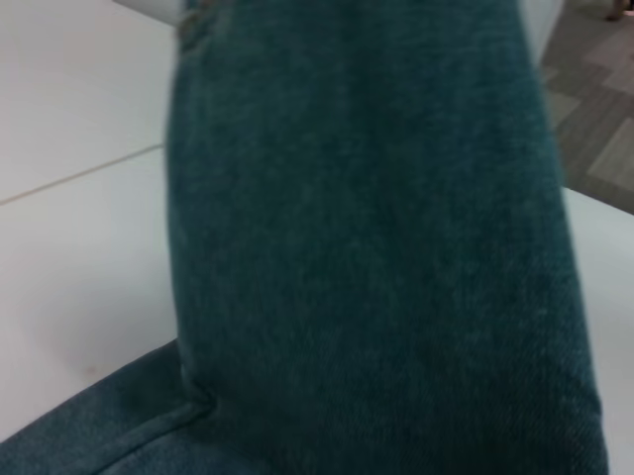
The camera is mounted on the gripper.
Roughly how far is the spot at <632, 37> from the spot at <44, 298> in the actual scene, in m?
4.339 meters

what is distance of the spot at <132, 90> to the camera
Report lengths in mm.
534 millimeters

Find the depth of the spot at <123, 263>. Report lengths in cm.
33.9 centimeters

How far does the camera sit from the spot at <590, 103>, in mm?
2697 millimeters

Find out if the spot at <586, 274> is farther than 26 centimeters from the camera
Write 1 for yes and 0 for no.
1

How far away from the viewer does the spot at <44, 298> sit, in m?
0.307 meters

